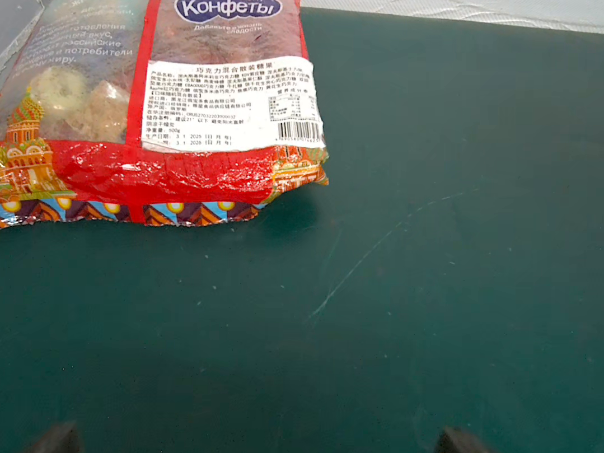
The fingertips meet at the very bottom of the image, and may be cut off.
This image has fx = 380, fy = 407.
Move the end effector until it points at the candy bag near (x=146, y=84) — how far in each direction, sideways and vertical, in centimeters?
You'd go 6.5 cm to the left and 6.4 cm up.
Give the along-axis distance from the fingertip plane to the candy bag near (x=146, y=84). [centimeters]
About 16.7 cm along the axis.
